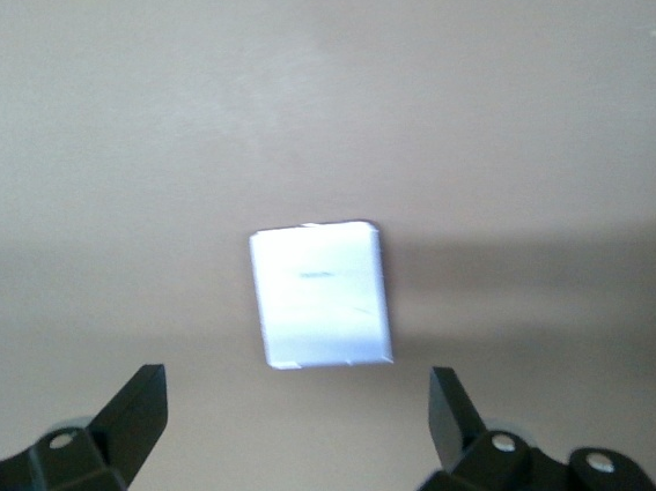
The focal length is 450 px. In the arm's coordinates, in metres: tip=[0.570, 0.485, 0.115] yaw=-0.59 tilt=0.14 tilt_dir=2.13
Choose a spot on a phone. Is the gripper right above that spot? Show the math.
Phone: at (321, 294)
Where the gripper would land: (335, 303)
Gap right in the image ~ -0.008 m
Gap up in the image ~ 0.005 m
Image right, in the arm's axes = (cos(yaw), sin(yaw)) = (cos(-0.59), sin(-0.59)) = (0.831, -0.556)
Image up, in the arm's axes = (-sin(yaw), cos(yaw)) = (0.556, 0.831)
Move = gap right * image right + gap up * image up = -0.008 * (0.831, -0.556) + 0.005 * (0.556, 0.831) = (-0.004, 0.009) m
New position = tip + move = (0.570, 0.485) + (-0.004, 0.009) = (0.566, 0.494) m
Distance to move = sqrt((-0.004)**2 + 0.009**2) = 0.010 m
Lined up (within 0.02 m)? 0.010 < 0.02, so yes
